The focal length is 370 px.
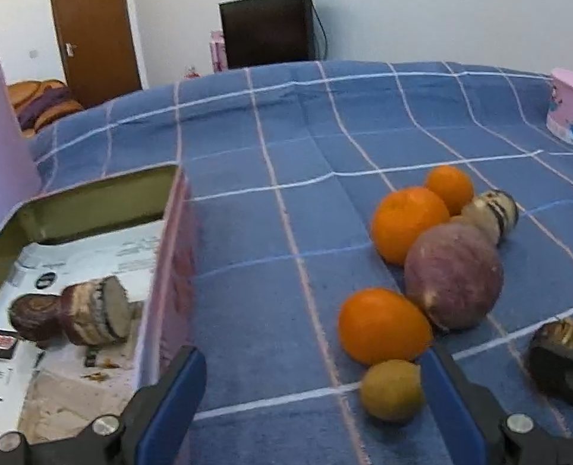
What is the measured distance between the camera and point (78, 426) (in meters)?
0.133

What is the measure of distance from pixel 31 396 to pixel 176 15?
3306 millimetres

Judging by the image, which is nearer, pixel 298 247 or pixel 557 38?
pixel 298 247

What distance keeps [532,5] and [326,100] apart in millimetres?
976

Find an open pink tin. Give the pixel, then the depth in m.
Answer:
(170, 278), 0.161 m

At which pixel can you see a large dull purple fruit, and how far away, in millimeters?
[455,276], 141 millimeters

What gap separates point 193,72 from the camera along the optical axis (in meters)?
2.285

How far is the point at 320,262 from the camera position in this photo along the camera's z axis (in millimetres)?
211

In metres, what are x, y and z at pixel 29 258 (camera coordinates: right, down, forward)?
(-0.205, 0.017, 0.236)

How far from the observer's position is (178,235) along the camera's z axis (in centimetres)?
19.0

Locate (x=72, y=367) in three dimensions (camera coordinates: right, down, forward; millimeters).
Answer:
(-117, 70, 161)

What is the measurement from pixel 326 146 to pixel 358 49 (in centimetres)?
135.3

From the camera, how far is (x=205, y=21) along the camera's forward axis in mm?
2364

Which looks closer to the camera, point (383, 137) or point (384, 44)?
point (383, 137)

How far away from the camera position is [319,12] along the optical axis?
1523 millimetres

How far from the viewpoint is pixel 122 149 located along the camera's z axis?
15.27 inches

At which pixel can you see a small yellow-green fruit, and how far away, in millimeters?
[391, 391], 120 millimeters

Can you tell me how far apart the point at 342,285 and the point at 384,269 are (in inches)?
1.07

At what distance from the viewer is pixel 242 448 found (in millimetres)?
125

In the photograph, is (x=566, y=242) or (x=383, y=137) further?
(x=383, y=137)
